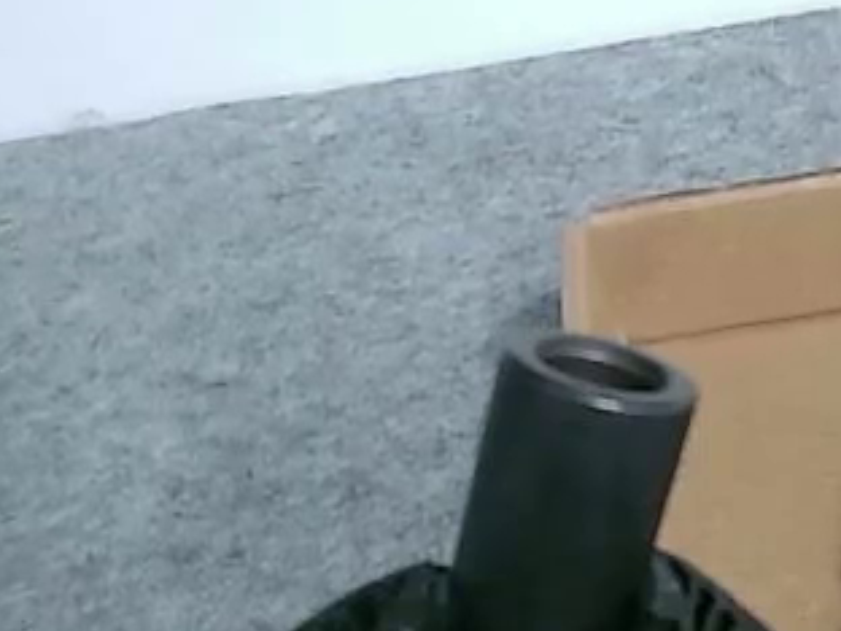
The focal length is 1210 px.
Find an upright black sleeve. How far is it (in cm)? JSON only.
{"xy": [562, 511], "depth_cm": 11.3}
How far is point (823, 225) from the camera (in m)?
0.297
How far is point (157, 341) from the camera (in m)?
0.356
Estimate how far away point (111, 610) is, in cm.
27.8
